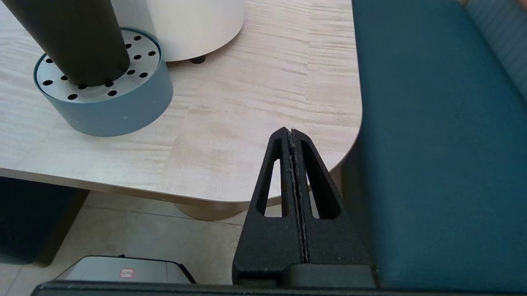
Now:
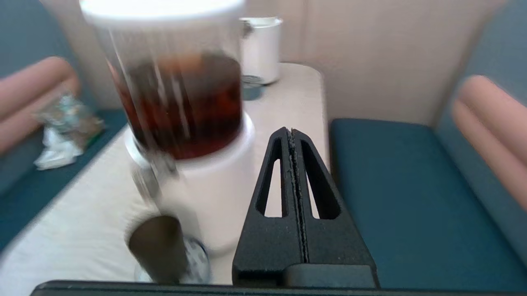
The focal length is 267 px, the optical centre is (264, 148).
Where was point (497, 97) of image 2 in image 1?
out of view
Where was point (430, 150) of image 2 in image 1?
[456, 16]
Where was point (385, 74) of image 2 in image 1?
out of view
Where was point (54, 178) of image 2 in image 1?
out of view
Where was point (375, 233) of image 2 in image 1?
[387, 99]
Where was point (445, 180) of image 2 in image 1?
[472, 47]
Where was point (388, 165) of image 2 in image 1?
[404, 31]
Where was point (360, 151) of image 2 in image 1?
[372, 15]
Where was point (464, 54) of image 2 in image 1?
out of view
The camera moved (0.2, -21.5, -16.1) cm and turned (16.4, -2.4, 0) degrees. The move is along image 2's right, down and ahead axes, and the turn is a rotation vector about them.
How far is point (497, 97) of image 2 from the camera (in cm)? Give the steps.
Same point in image 1: out of view, so can't triangulate
Depth ≈ 95.1 cm
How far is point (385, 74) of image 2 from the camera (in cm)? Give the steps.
Same point in image 1: out of view, so can't triangulate
Depth ≈ 125.3 cm
